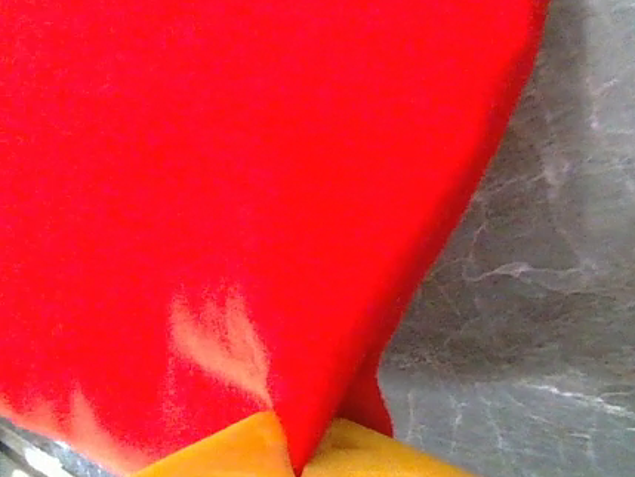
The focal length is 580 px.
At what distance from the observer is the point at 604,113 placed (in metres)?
0.11

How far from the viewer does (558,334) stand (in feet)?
0.40

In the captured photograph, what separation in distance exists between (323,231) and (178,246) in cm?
4.7

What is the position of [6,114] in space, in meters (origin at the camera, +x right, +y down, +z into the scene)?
(-0.109, -0.043, 0.197)

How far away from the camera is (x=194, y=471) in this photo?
7.1 centimetres

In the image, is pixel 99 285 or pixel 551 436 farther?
pixel 99 285

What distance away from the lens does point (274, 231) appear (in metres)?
0.14

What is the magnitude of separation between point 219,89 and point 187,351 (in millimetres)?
69

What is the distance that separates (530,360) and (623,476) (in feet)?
0.09

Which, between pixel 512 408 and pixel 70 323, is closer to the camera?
pixel 512 408

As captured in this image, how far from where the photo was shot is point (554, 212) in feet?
0.39

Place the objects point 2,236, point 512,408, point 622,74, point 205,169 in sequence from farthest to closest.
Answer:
point 2,236, point 205,169, point 512,408, point 622,74

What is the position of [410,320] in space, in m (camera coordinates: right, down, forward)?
(0.023, 0.020, 0.142)

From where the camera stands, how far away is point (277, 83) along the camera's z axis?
14.1cm

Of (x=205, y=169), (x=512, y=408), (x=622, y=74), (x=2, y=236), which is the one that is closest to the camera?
(x=622, y=74)

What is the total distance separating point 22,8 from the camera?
0.20 metres

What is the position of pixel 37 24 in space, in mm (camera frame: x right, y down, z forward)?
(-96, -73, 193)

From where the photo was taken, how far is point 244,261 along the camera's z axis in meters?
0.14

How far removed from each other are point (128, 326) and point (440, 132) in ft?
0.33

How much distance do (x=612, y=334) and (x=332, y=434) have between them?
0.07m

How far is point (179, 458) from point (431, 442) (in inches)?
3.34

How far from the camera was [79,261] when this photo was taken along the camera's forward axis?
6.88 inches
